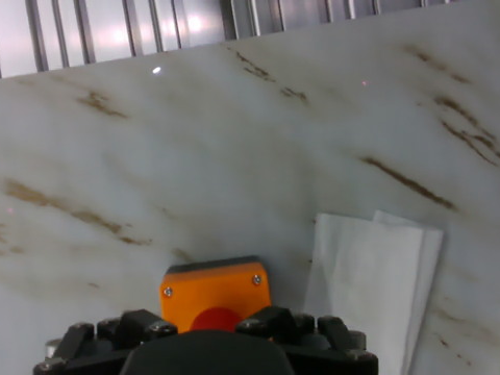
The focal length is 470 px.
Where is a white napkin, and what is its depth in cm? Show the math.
Position in the image: (368, 284)
Edge pixels: (311, 275), (425, 304)
Size in the image = √((425 − 311)² + (304 − 275)²) = 118 px
Actual size ≈ 9.8 cm
Depth = focal length × actual size ÷ size in the image = 470 × 9.8 ÷ 118 = 39.0 cm
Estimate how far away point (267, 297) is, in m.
0.333
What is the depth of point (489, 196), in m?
0.394
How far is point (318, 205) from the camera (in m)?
0.394
